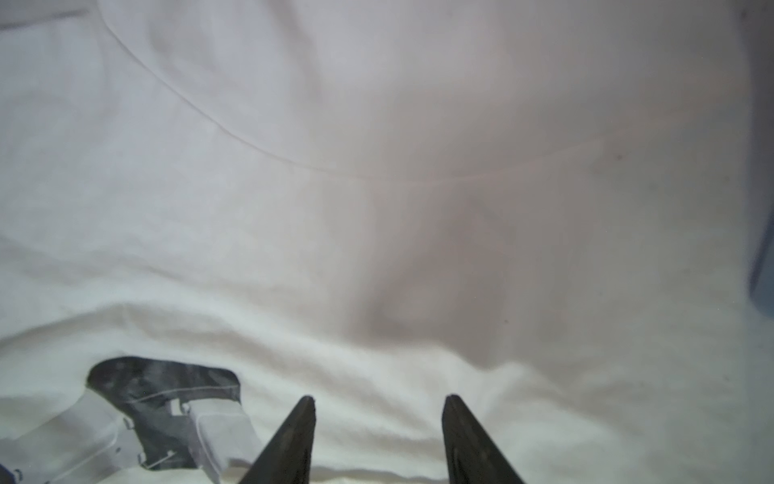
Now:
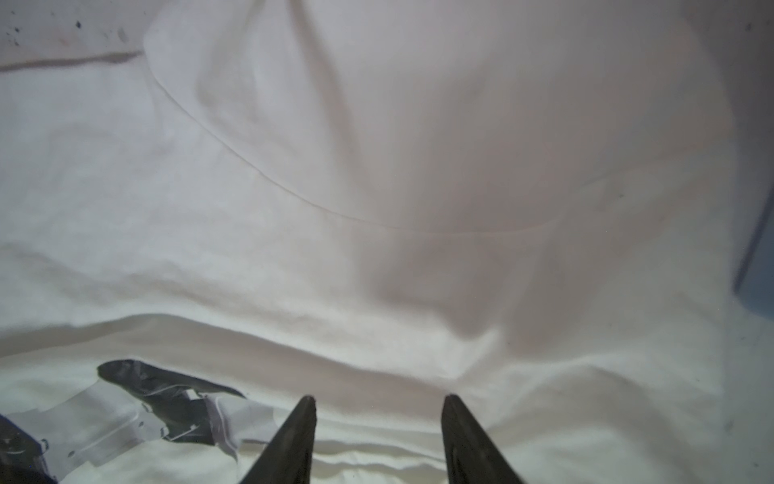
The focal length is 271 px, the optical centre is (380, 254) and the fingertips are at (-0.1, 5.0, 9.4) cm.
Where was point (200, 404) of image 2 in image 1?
[182, 422]
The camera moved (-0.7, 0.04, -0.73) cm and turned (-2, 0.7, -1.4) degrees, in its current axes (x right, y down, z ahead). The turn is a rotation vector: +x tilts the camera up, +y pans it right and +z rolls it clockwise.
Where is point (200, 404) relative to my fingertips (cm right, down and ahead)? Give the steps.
Match in image 1: (182, 422)
Lens distortion: small
With the camera's turn undone = (182, 422) rotated by (2, -0.7, 1.4) degrees = (177, 406)
Parallax in x = 177 - 200 = -23 px
Pixels from centre = 177 - 380 = -203 px
Depth = (focal length × move right - pixels from centre × move ahead) / parallax = (271 × (-0.7) - (-203) × (-0.73)) / (-23) = (-189.7 - 148.19) / (-23) = -337.89 / (-23) = 14.7 cm
Right of the camera ≈ -9.8 cm
Down from the camera ≈ 7.6 cm
Offset = (right, down, depth) - fingertips = (-9.8, 7.6, 14.7) - (-0.1, 5.0, 9.4) = (-9.7, 2.6, 5.3) cm
Would closing now pinch that exact spot? no
